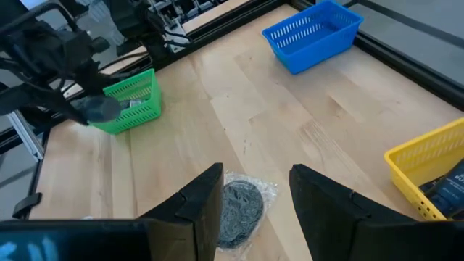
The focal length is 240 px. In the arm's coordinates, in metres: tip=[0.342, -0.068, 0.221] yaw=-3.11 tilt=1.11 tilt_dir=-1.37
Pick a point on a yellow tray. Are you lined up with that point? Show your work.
Yellow tray: at (423, 159)
Where the gripper would land if lowered straight down: below the picture
Gap right in the picture ≈ 0.159 m
Gap up in the picture ≈ 0.104 m
Picture right, in the arm's axes = (cos(yaw), sin(yaw)) = (cos(-3.11), sin(-3.11)) = (-1.000, -0.032)
Picture up, in the arm's axes = (-sin(yaw), cos(yaw)) = (0.032, -1.000)
Move = gap right * picture right + gap up * picture up = 0.159 * (-1.000, -0.032) + 0.104 * (0.032, -1.000) = (-0.156, -0.109) m
Goal = tip + move = (0.342, -0.068) + (-0.156, -0.109) = (0.186, -0.177) m
Distance to move = sqrt((-0.156)^2 + (-0.109)^2) = 0.190 m
Lined up (within 0.02 m)? 0.190 >= 0.02, so no
